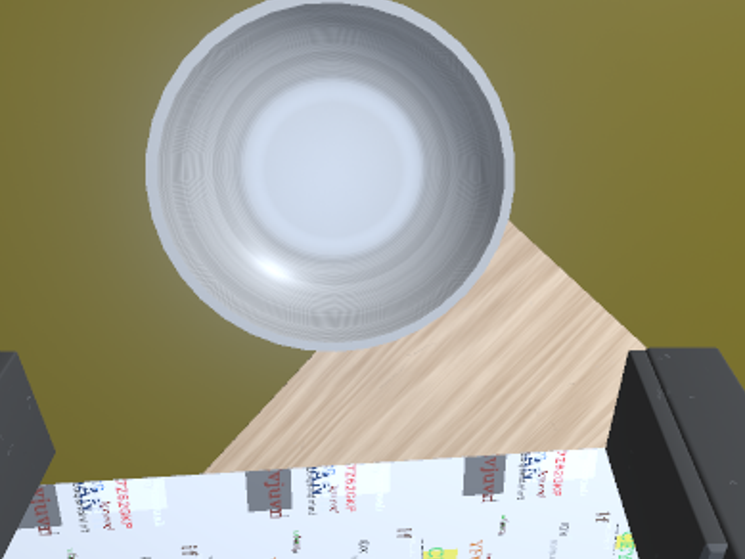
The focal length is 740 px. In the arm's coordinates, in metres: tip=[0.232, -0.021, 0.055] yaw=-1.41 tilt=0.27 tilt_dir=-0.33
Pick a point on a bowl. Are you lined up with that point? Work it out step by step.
Bowl: pixel (330, 171)
Spot straight below the gripper: (311, 171)
Error right in the picture ≈ 0.005 m
Error up in the picture ≈ 0.000 m
Picture right, in the arm's axes = (cos(yaw), sin(yaw)) = (cos(-1.41), sin(-1.41)) = (0.160, -0.987)
Picture up, in the arm's axes = (-sin(yaw), cos(yaw)) = (0.987, 0.160)
Move = error right · picture right + error up · picture up = 0.005 · (0.160, -0.987) + 0.000 · (0.987, 0.160) = (0.001, -0.005) m
New position = tip + move = (0.232, -0.021) + (0.001, -0.005) = (0.233, -0.026) m
Length of the move = √(0.001² + (-0.005)²) = 0.005 m
Lined up (within 0.02 m)? 0.005 < 0.02, so yes
